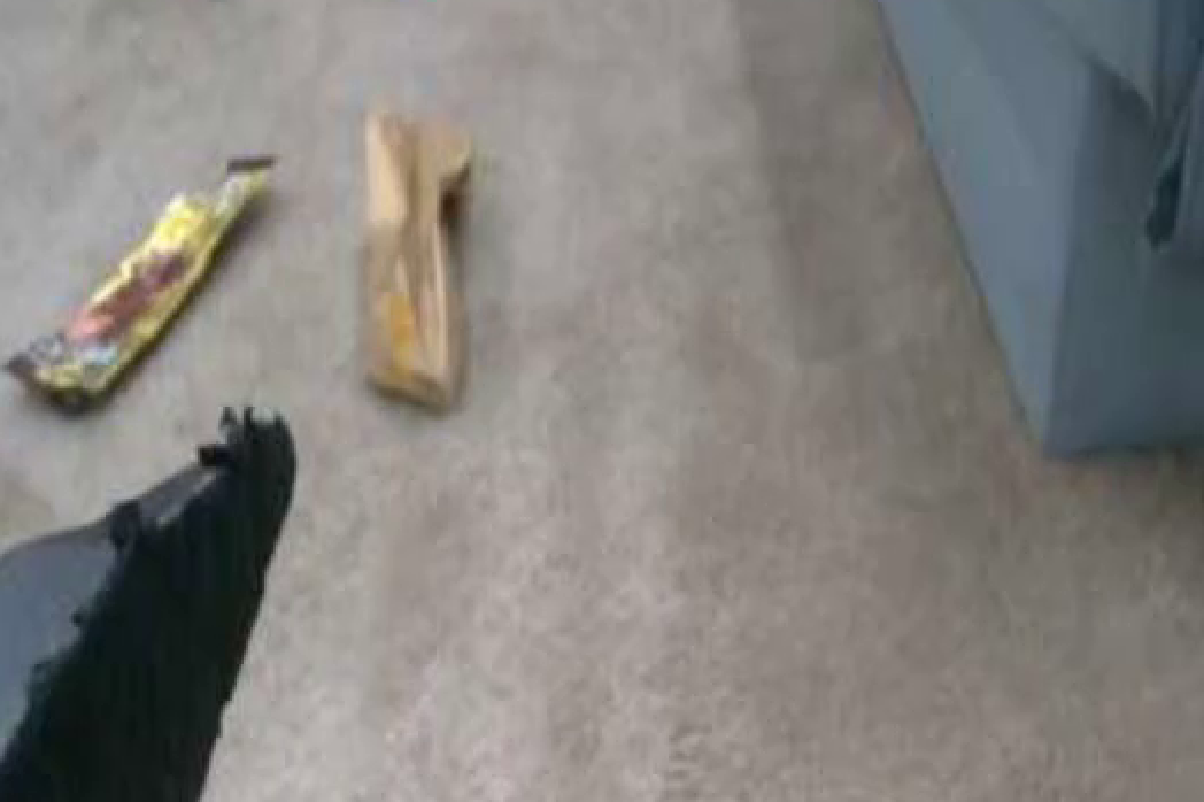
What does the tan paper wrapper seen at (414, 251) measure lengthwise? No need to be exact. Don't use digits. Eighteen centimetres.
